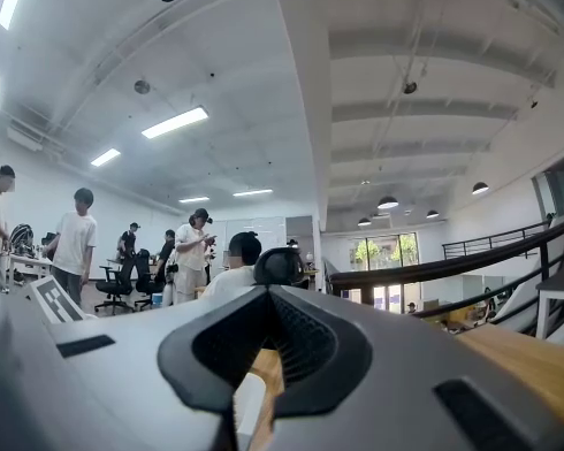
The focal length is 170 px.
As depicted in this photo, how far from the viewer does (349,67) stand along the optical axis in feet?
6.361

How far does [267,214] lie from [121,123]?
4.633 meters

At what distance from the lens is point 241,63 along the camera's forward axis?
1.794 m

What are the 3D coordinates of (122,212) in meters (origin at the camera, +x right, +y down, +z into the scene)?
(-4.748, -0.261, 4.031)

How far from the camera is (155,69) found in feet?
5.139

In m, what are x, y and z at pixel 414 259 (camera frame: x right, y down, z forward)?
(4.804, 1.332, 5.585)

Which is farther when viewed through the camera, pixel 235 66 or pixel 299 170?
pixel 299 170

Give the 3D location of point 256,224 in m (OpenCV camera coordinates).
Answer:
(-0.815, -0.011, 5.473)

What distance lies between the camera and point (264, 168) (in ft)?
16.118

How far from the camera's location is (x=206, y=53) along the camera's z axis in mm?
1540

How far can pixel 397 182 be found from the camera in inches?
206.27

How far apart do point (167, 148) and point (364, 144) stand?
5018mm

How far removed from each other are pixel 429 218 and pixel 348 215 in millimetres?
3306

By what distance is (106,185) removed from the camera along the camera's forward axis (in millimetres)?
3543

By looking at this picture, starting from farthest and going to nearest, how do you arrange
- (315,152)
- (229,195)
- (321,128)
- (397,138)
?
(229,195)
(397,138)
(315,152)
(321,128)

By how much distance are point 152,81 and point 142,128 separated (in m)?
1.374

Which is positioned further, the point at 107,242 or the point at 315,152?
the point at 107,242

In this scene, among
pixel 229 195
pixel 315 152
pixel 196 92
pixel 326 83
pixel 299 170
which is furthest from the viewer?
pixel 229 195

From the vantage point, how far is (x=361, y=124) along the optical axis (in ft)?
10.630

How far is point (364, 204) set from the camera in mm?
6329

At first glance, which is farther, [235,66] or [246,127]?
[246,127]

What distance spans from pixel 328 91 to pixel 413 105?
10.791ft

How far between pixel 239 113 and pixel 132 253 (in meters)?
3.224
